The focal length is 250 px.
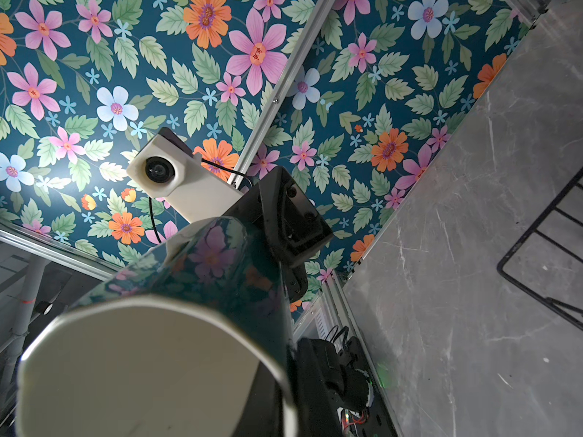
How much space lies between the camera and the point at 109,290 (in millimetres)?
68

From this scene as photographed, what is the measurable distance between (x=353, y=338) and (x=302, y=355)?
529 mm

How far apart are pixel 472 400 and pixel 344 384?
19.0cm

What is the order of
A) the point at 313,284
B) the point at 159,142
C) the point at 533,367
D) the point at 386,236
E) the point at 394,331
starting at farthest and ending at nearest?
the point at 313,284 > the point at 386,236 > the point at 394,331 > the point at 533,367 > the point at 159,142

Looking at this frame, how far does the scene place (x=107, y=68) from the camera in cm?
51.0

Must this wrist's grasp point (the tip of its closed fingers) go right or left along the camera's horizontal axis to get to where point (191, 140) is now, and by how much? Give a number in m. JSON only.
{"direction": "left", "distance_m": 0.238}

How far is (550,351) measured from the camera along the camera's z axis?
29.4cm

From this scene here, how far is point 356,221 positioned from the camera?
71.2cm

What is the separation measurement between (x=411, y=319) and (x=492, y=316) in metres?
0.131

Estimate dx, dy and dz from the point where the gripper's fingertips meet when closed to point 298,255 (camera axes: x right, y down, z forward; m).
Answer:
(0.007, -0.028, 0.045)

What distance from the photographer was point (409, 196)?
0.611 m

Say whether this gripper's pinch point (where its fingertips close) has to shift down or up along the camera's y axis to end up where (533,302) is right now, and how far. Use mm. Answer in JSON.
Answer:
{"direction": "down", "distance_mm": 54}

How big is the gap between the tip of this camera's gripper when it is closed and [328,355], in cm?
41.5

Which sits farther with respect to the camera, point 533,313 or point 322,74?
point 322,74

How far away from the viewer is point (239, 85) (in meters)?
0.545

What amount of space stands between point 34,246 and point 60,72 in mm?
407

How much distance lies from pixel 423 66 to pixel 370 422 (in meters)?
0.696

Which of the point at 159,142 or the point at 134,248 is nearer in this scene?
the point at 159,142

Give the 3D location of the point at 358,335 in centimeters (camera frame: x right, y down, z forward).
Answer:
(14.8, 24.4, 55.8)

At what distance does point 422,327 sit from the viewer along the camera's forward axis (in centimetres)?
44.0

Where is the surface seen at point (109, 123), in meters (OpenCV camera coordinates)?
(-0.422, -0.207, 0.550)

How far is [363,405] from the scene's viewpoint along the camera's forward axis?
45.1 centimetres

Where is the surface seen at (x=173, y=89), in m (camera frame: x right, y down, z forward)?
(-0.265, -0.274, 0.536)

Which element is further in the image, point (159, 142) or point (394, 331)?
point (394, 331)

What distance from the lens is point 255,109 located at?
566 mm

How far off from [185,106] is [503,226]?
64.8 cm

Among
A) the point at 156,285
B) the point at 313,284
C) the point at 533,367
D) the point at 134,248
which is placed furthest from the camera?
the point at 313,284
